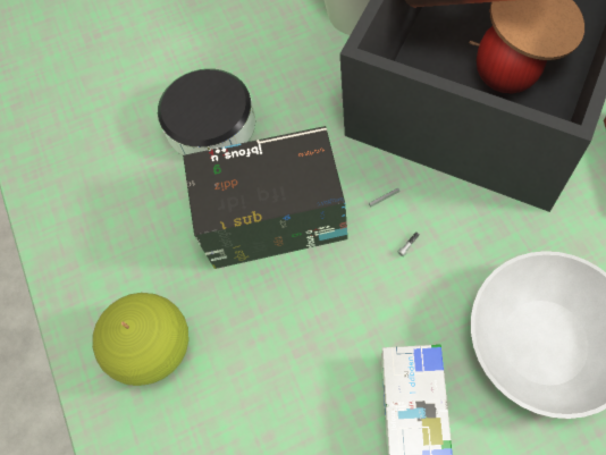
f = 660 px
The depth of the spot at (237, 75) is 25.9 inches.
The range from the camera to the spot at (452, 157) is 22.2 inches.
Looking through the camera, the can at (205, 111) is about 23.7 inches away.
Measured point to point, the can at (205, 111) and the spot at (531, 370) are 14.0 inches apart.
